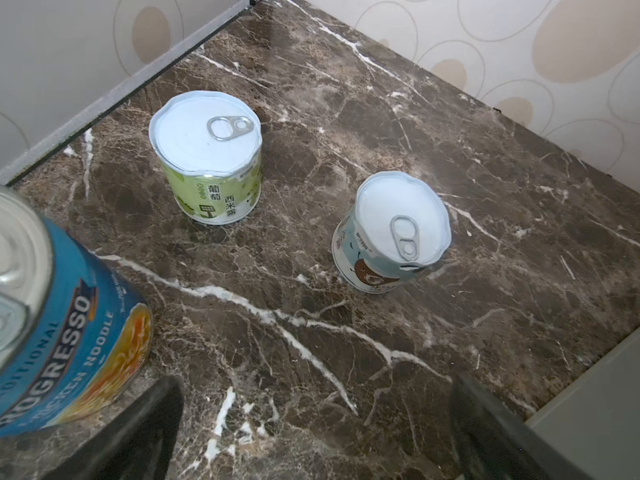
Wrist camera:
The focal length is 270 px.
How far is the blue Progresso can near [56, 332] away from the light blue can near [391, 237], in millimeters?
Somewhere around 176 millimeters.
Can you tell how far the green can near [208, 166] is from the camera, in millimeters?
It's 178 millimeters away.
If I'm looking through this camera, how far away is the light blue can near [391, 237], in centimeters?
I'd say 19 centimeters.
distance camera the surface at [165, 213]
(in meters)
Looks like 0.22 meters.
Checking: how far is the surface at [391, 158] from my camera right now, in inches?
The camera is 12 inches from the surface at [391, 158].
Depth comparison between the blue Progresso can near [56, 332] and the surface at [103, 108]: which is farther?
The surface at [103, 108] is more distant.
